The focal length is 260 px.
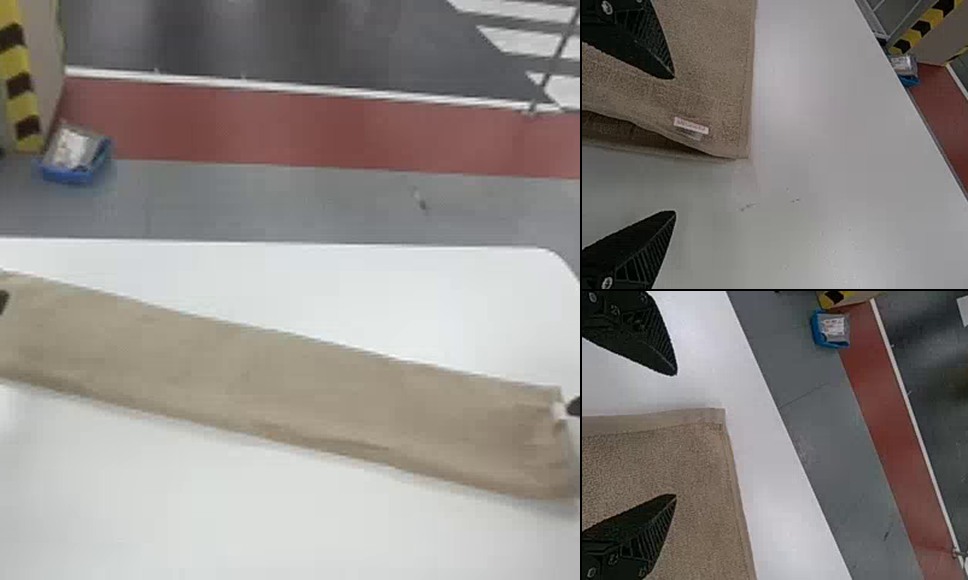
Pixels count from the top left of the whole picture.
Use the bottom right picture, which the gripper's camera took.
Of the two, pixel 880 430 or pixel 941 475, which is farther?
pixel 941 475

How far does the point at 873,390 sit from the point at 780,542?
6.933 ft

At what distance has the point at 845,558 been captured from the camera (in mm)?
1592

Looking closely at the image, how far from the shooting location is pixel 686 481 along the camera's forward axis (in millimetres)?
255

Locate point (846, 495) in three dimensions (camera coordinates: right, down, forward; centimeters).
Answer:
(46.9, 39.1, 170.6)

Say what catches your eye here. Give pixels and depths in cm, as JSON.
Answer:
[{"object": "towel", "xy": [703, 466], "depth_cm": 26.8}]

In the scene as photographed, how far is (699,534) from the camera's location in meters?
0.254

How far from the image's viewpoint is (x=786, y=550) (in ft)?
1.051

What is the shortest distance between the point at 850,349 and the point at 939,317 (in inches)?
117.61

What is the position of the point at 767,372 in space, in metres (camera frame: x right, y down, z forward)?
(-0.043, -0.349, 1.436)

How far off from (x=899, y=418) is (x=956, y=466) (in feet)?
4.898

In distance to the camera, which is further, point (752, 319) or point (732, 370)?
point (752, 319)

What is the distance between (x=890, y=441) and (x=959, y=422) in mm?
2191

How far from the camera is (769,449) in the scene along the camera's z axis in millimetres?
328

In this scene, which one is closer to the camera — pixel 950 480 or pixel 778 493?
pixel 778 493

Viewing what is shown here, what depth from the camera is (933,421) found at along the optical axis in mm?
2993

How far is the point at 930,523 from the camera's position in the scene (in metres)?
2.476

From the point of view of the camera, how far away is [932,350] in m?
3.446
